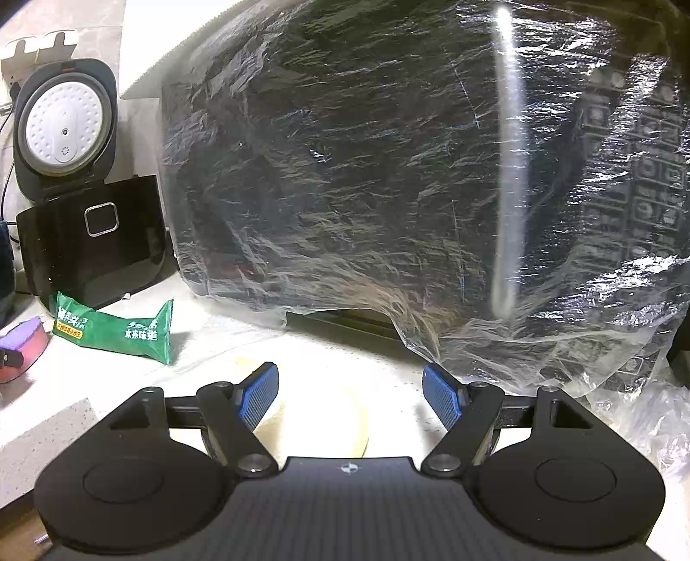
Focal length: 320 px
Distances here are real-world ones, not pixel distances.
measured distance point (360, 18) to point (545, 284): 14.6 centimeters
point (389, 355) depth (from camera): 23.6 centimeters
lens-to-point (545, 284) distance: 11.9 centimeters
d(point (324, 95), point (389, 355)): 18.0 centimeters
range to point (613, 179): 9.0 centimeters
camera depth of point (360, 18): 10.8 centimeters
d(point (478, 266), point (613, 179)): 7.3 centimeters
viewer distance to point (324, 95): 13.9 centimeters
